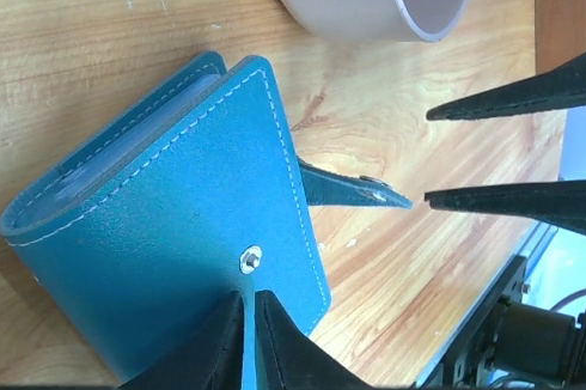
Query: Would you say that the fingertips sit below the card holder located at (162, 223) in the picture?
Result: Yes.
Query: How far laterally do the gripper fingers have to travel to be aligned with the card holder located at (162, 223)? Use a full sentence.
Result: Lining my fingers up with the card holder located at (162, 223) takes a sideways move of 1.9 cm to the left.
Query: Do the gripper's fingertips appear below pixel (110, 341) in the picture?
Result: No.
